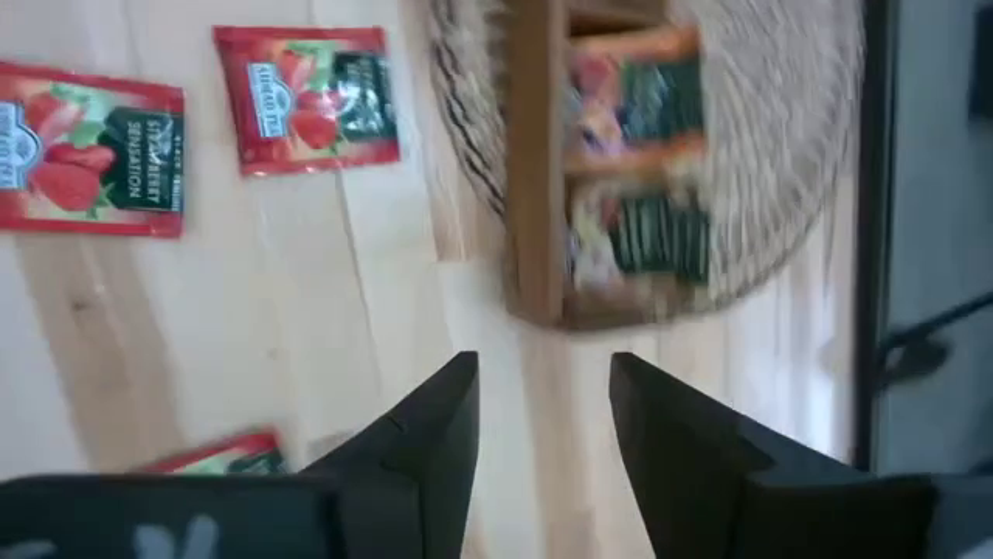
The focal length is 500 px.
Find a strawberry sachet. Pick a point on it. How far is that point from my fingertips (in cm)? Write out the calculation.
Where the fingertips would meet: at (547, 368), depth: about 10.9 cm
Strawberry sachet: at (90, 126), depth: about 20.2 cm
Ahead = object depth - fingertip depth = 20.2 - 10.9 = 9.3 cm
Right of the fingertips: about -17.6 cm
Down from the fingertips: about -8.2 cm
Straight-line distance = sqrt(ahead^2 + right^2 + down^2) = sqrt(9.3^2 + (-17.6)^2 + (-8.2)^2) = 21.5 cm
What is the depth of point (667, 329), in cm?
36.6
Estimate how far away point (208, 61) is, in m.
0.220
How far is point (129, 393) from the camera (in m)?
0.224
